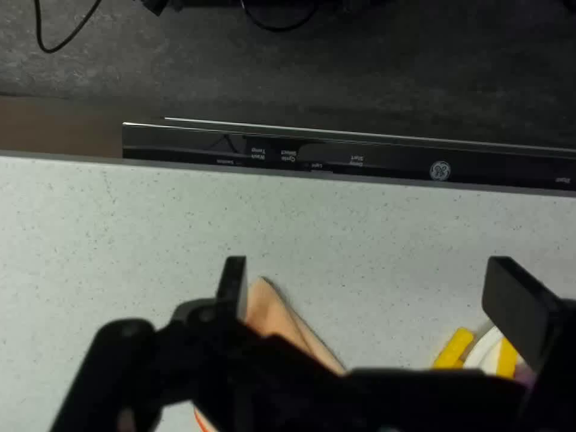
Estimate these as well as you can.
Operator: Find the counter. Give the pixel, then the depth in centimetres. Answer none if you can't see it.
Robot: x=47, y=264, 39.7 cm
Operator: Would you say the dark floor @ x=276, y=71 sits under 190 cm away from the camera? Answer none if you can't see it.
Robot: Yes.
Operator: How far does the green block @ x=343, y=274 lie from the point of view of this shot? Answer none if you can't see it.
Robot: none
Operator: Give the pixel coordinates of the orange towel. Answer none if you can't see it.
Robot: x=276, y=318
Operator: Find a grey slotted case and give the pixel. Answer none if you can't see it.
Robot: none
